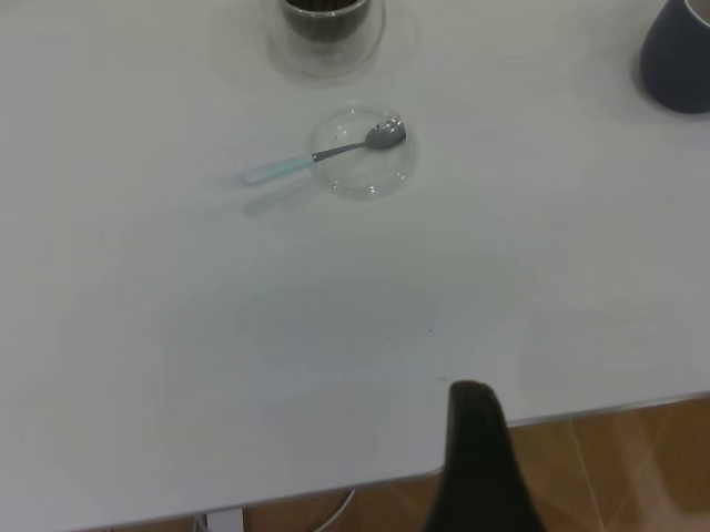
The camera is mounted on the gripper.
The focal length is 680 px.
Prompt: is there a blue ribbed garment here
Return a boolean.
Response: False

